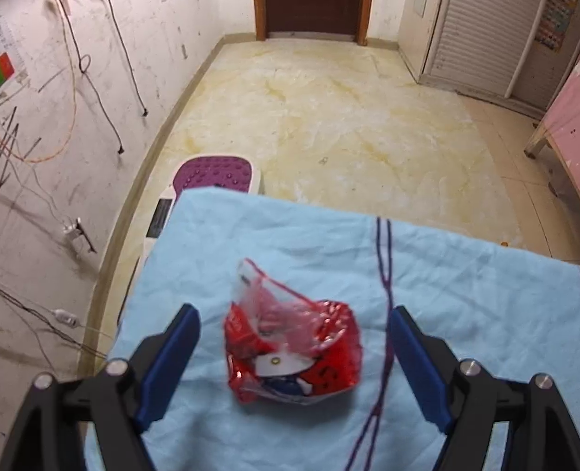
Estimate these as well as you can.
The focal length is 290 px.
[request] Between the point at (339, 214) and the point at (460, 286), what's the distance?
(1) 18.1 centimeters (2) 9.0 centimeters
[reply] 2
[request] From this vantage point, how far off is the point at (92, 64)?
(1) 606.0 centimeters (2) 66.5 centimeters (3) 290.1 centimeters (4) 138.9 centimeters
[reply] 2
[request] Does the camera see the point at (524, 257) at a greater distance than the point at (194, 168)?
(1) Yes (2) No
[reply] 2
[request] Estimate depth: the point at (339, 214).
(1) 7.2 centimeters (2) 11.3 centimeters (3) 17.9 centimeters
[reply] 3
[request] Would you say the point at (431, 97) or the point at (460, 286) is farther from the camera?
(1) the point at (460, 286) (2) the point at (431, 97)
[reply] 2
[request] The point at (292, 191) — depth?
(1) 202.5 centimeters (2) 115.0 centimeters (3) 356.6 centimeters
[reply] 2
